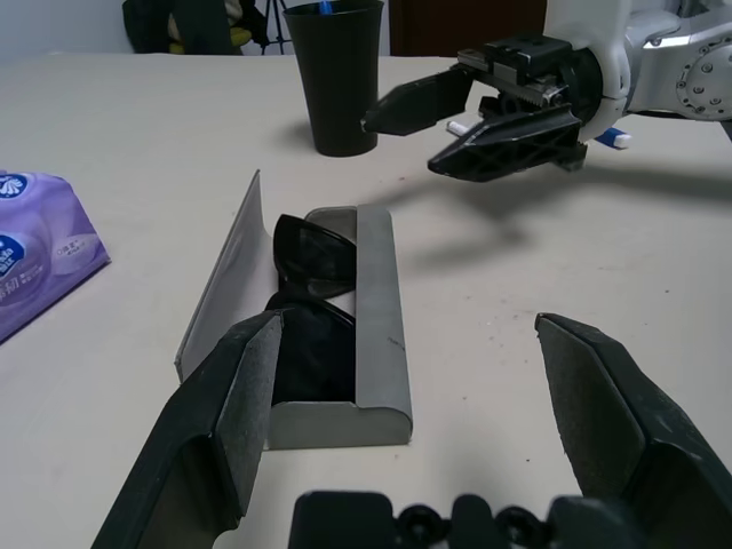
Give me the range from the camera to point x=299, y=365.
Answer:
190mm.
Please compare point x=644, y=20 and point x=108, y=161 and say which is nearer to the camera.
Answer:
Point x=644, y=20.
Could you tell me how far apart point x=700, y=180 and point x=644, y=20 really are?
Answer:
131mm.
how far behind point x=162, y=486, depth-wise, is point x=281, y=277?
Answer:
180mm.
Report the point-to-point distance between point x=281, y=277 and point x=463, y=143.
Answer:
117mm.
